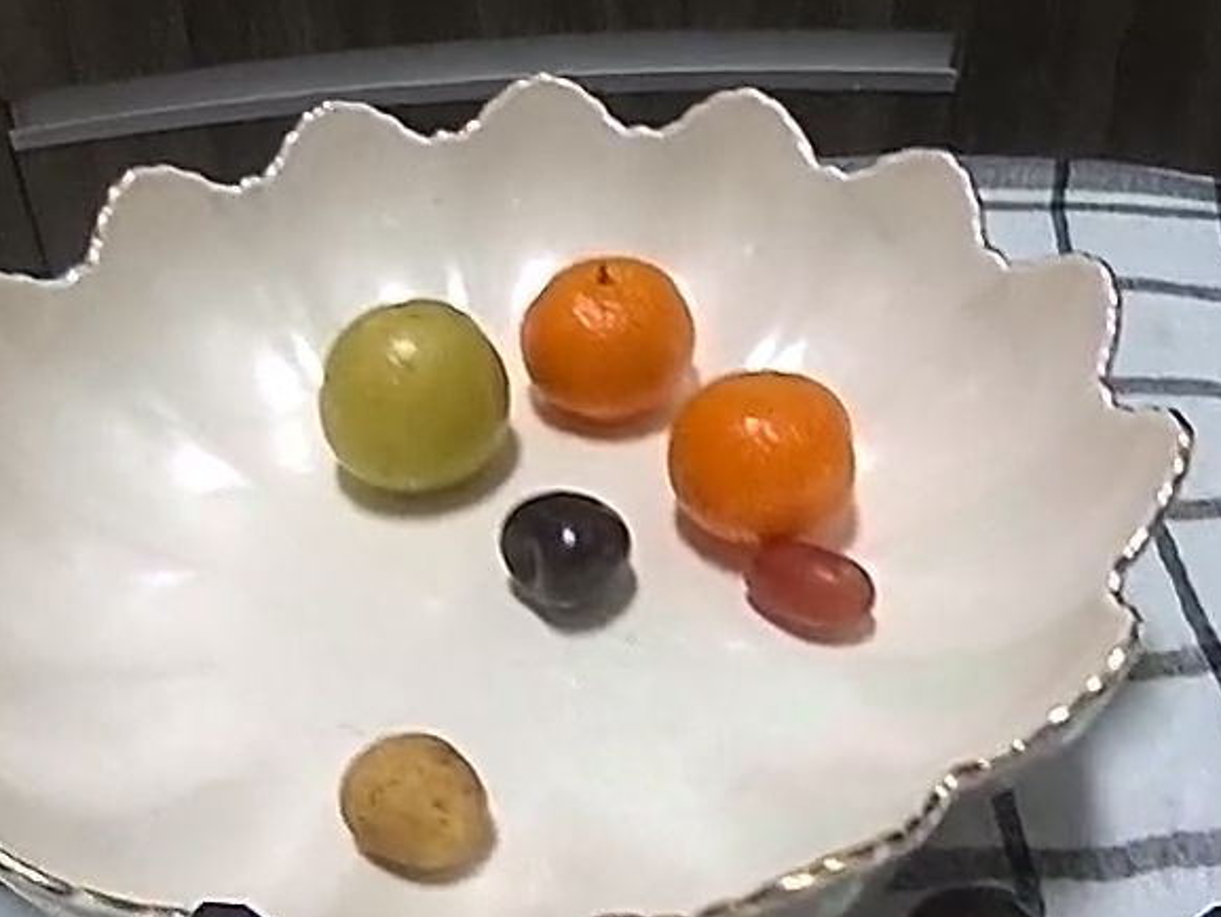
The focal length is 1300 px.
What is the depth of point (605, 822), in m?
0.255
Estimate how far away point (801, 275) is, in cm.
35.4
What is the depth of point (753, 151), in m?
0.357
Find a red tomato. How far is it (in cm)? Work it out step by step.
Location: (812, 588)
Edges: (744, 574), (873, 609)
Span in pixels = sqrt((873 - 744)^2 + (609 - 574)^2) = 134 px
Real span ≈ 2.9 cm
Distance from the camera = focal length * real span / span in pixels = 1300 * 2.9 / 134 = 28.1 cm
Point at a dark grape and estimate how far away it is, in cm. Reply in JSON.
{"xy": [565, 556], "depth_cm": 28.3}
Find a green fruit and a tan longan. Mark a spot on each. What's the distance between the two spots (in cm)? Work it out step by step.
Green fruit: at (417, 398), depth ≈ 30.2 cm
Tan longan: at (417, 806), depth ≈ 23.2 cm
Difference across the image ≈ 8.6 cm
Depth difference = 30.2 - 23.2 = 7.0 cm
Total distance = sqrt(difference across the image^2 + depth difference^2) = sqrt(8.6^2 + 7.0^2) = 11.1 cm
